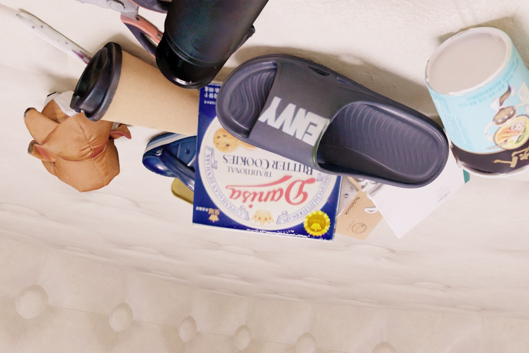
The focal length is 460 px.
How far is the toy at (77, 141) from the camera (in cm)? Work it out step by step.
Edge pixels: (24, 112), (120, 171)
Actual span across the line of sight ~ 16.5 cm
Span in pixels = sqrt((120 - 24)**2 + (171 - 112)**2) = 113 px
Depth = focal length * actual span / span in pixels = 460 * 16.5 / 113 = 67.2 cm
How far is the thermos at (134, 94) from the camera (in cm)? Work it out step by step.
Edge pixels: (84, 68), (196, 133)
Actual span across the line of sight ~ 15.6 cm
Span in pixels = sqrt((196 - 84)**2 + (133 - 68)**2) = 129 px
Depth = focal length * actual span / span in pixels = 460 * 15.6 / 129 = 55.6 cm
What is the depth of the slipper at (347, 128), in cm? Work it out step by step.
Edge pixels: (223, 83), (444, 166)
Actual span across the line of sight ~ 25.2 cm
Span in pixels = sqrt((444 - 223)**2 + (166 - 83)**2) = 236 px
Depth = focal length * actual span / span in pixels = 460 * 25.2 / 236 = 49.1 cm
